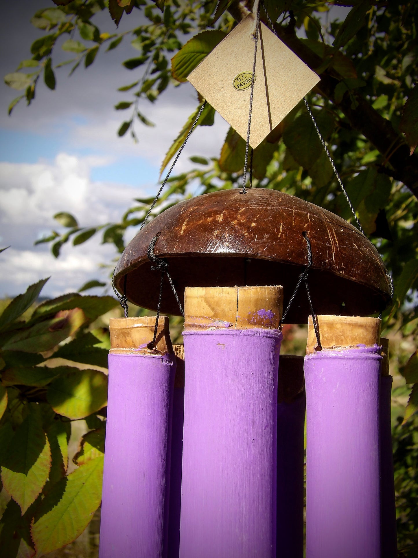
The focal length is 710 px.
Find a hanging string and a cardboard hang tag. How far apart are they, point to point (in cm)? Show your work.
Hanging string: pixel (173, 165), depth ≈ 39.2 cm
Cardboard hang tag: pixel (237, 80), depth ≈ 37.4 cm
Gap in the image plane ≈ 5.5 cm
Depth gap = 39.2 − 37.4 = 1.8 cm
Straight-line distance = √(gap in the image plane² + depth gap²) = √(5.5² + 1.8²) = 5.8 cm
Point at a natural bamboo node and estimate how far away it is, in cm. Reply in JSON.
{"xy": [232, 307], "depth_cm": 30.7}
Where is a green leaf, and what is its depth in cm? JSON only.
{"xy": [75, 302], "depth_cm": 45.5}
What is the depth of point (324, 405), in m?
0.305
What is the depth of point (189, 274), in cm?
45.0
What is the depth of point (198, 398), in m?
0.307
